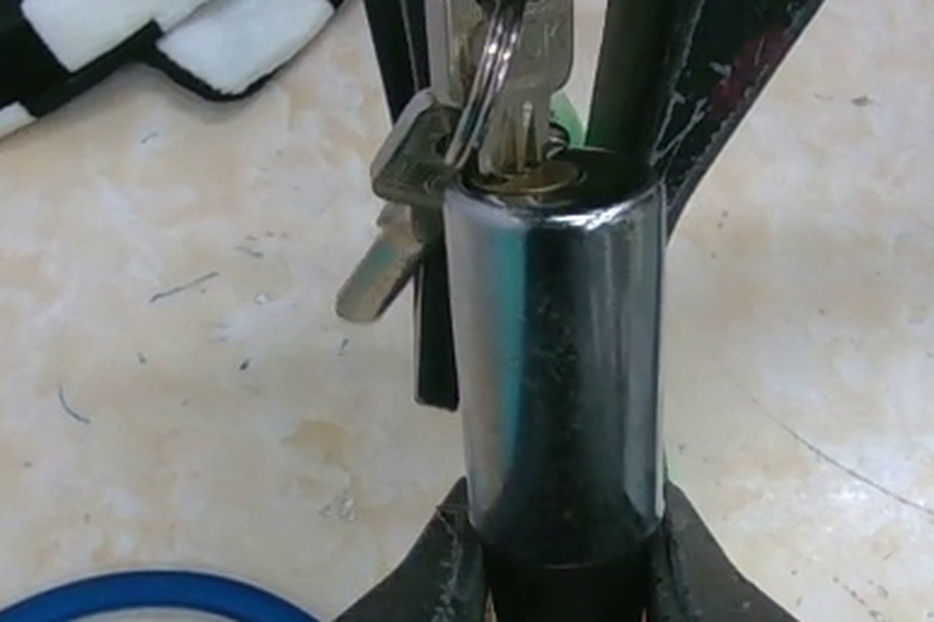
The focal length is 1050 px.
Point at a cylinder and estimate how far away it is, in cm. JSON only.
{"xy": [552, 235], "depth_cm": 8.9}
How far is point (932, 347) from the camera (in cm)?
36.4
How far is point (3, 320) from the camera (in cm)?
36.1
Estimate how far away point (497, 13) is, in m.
0.093
